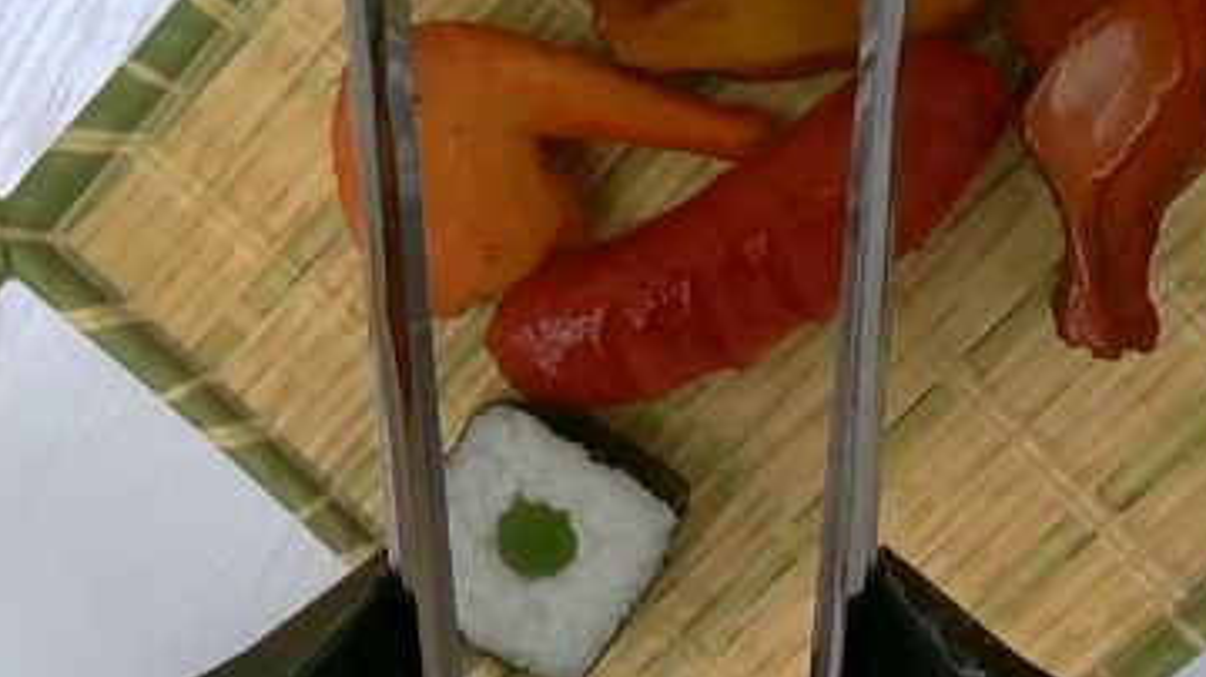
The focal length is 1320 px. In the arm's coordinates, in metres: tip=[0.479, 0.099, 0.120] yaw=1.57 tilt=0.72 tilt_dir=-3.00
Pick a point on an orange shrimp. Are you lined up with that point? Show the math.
Orange shrimp: at (470, 155)
Spot straight below the gripper: (701, 430)
Error right in the picture: about -0.036 m
Error up in the picture: about 0.048 m
Picture right, in the arm's axes = (cos(yaw), sin(yaw)) = (cos(1.57), sin(1.57)) = (0.001, 1.000)
Picture up, in the arm's axes = (-sin(yaw), cos(yaw)) = (-1.000, 0.001)
Move = error right * picture right + error up * picture up = -0.036 * (0.001, 1.000) + 0.048 * (-1.000, 0.001) = (-0.048, -0.036) m
Goal = tip + move = (0.479, 0.099) + (-0.048, -0.036) = (0.431, 0.063) m
Length of the move = sqrt((-0.048)^2 + (-0.036)^2) = 0.060 m
Lined up (within 0.02 m)? 0.060 >= 0.02, so no
